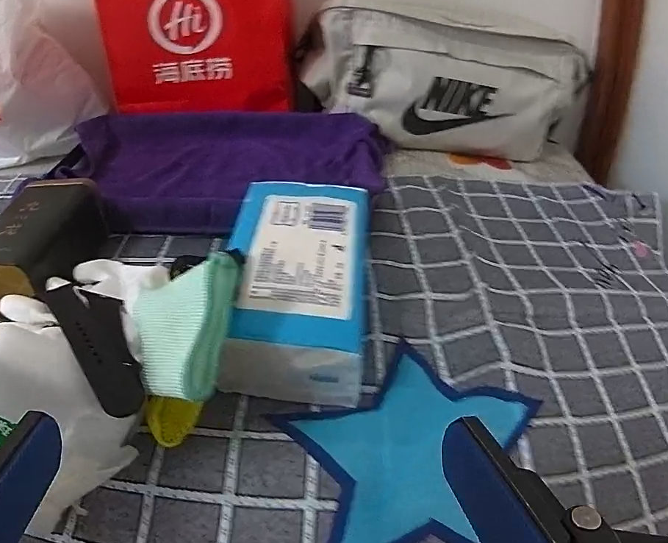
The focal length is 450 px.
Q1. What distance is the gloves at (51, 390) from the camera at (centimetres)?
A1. 18.0 centimetres

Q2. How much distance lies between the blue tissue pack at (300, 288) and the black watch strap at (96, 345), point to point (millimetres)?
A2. 117 millimetres

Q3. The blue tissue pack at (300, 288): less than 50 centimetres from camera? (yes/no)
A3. yes

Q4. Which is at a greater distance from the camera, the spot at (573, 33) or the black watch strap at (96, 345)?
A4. the spot at (573, 33)

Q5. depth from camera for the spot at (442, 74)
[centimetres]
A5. 47.9 centimetres

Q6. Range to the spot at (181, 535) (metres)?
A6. 0.194 metres

